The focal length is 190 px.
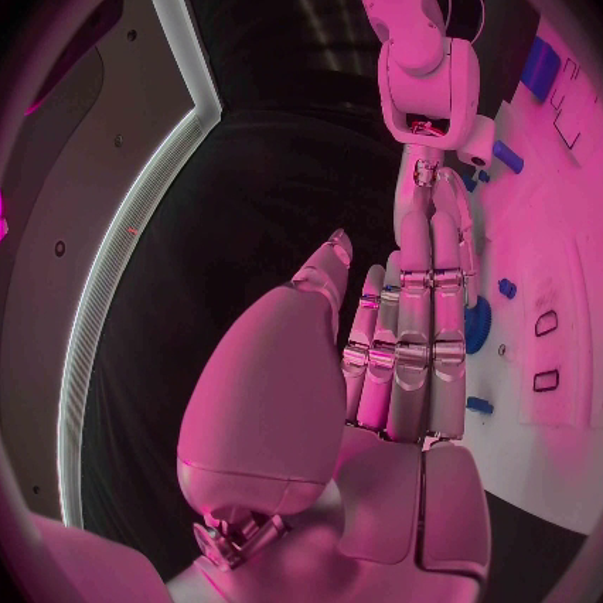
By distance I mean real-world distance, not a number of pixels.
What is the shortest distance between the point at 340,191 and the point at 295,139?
44.2 cm

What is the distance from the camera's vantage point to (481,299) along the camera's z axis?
174 mm

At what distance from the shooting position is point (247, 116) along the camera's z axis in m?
1.168

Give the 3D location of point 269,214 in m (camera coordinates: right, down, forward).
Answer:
(-0.140, -0.300, 0.802)

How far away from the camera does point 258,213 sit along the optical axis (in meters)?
0.813

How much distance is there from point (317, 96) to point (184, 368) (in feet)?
4.702

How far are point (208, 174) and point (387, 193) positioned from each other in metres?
0.972

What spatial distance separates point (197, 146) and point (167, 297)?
3.223 ft

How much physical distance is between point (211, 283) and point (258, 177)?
48.9 centimetres

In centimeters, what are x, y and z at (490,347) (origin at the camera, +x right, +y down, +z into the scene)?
(20.9, 3.9, 14.6)

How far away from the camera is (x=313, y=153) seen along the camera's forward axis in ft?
2.928

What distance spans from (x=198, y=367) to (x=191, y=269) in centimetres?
34.6

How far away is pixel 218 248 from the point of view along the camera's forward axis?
78.4cm

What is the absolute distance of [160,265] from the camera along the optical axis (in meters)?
0.804

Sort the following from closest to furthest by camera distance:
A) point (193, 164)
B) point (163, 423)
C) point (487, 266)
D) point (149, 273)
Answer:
point (487, 266), point (163, 423), point (149, 273), point (193, 164)

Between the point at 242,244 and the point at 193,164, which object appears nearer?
the point at 242,244

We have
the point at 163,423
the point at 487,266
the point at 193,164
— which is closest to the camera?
the point at 487,266

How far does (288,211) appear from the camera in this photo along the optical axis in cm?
79.2

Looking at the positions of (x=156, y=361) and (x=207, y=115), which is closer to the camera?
(x=156, y=361)

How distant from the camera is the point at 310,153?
896 mm

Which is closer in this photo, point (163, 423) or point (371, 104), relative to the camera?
point (163, 423)

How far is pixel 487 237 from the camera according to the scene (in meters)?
0.185

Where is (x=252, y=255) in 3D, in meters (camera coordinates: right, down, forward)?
(-0.194, -0.145, 0.747)
